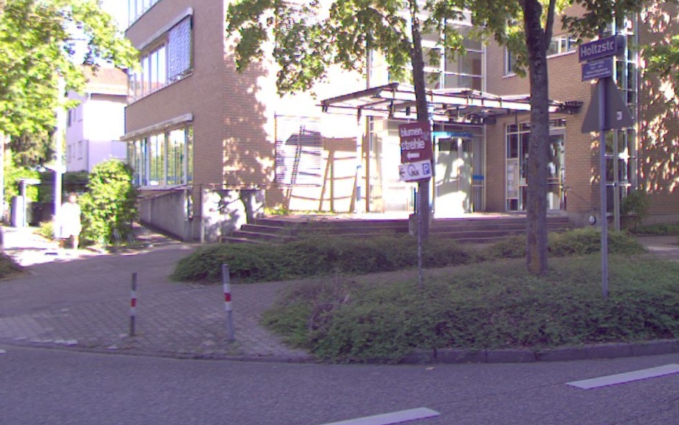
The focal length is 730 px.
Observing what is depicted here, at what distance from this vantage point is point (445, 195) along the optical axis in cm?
2568

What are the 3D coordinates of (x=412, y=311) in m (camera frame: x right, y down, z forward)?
(0.79, 1.02, 7.80)

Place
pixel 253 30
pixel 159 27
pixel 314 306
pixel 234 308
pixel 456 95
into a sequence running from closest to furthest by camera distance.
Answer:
pixel 314 306, pixel 234 308, pixel 253 30, pixel 456 95, pixel 159 27

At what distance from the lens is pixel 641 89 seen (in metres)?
23.8

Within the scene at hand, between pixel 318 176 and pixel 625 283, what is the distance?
1811cm

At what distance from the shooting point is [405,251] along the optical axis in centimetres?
1408

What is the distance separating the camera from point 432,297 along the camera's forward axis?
8084 mm

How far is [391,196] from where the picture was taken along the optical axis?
25974 millimetres

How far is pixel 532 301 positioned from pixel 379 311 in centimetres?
172

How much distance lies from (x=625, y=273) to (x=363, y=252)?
226 inches

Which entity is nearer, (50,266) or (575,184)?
(50,266)

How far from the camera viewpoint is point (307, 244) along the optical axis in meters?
13.6

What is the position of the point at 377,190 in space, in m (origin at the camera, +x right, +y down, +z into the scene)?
(1.39, -0.74, 25.86)

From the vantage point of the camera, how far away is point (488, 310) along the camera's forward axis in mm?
7862

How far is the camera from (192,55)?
87.3ft

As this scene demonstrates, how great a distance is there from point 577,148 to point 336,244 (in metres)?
12.6

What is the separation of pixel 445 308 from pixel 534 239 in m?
2.34

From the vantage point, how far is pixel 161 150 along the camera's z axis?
102 ft

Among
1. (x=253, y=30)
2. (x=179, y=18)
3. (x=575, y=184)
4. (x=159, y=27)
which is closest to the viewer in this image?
(x=253, y=30)

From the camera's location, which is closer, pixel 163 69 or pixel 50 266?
pixel 50 266

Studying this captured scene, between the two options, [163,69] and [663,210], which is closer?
[663,210]

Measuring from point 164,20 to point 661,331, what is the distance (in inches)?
997

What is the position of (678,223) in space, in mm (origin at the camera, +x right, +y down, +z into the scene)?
(11471, 369, 23676)
